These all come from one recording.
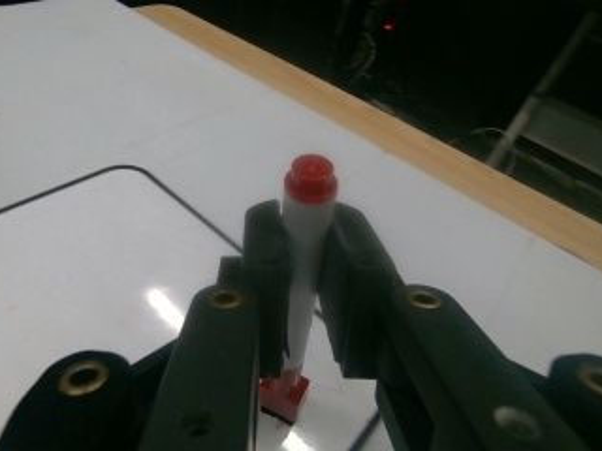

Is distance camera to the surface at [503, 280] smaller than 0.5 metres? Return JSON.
{"result": true}
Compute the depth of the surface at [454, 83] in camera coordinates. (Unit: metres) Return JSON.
{"result_m": 1.625}
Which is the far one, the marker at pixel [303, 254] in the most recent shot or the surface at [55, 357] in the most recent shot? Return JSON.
{"result": "surface at [55, 357] in the most recent shot"}
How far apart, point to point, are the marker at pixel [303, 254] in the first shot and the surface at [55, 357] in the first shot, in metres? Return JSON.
{"result_m": 0.128}
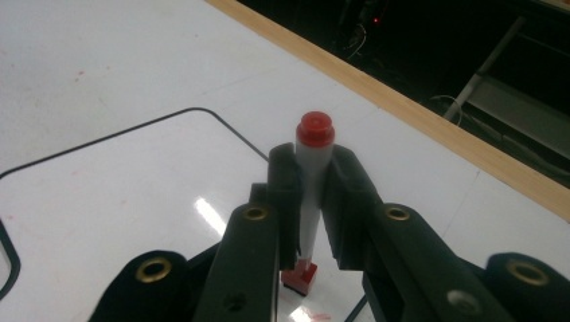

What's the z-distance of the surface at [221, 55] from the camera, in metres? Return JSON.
{"result_m": 0.348}
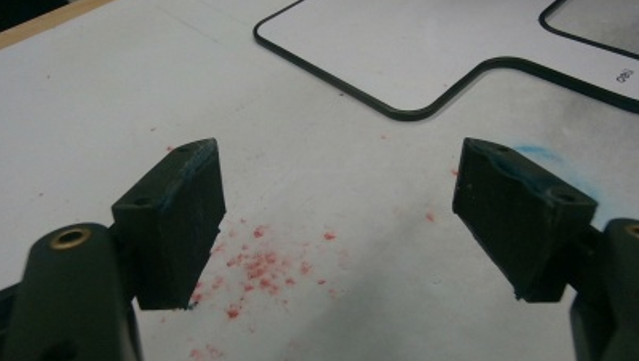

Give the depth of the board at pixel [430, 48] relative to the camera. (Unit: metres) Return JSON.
{"result_m": 0.223}
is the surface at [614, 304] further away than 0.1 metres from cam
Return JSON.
{"result": false}
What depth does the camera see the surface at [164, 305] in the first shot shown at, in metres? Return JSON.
{"result_m": 0.186}
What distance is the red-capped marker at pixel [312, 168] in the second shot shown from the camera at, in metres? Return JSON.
{"result_m": 0.091}
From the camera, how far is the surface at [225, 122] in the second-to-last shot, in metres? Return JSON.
{"result_m": 0.256}
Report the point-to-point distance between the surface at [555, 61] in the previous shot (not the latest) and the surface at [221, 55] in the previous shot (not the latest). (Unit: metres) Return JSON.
{"result_m": 1.432}
